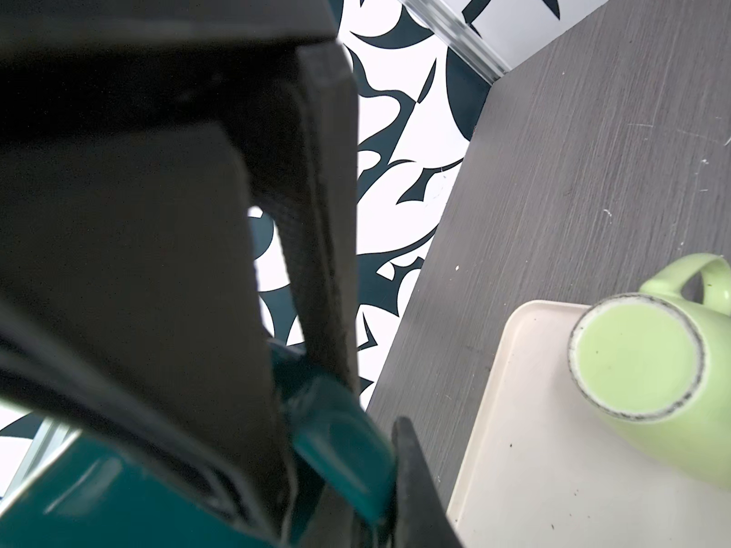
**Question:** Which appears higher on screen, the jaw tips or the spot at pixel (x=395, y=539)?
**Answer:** the jaw tips

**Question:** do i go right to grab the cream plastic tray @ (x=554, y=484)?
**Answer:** yep

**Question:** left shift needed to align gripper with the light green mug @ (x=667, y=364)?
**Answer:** nope

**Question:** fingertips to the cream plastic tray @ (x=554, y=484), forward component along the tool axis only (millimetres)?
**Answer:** 81 mm

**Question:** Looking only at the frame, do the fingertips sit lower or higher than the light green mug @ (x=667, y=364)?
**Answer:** lower

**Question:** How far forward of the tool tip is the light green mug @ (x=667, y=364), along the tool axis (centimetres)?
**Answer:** 3.9 cm

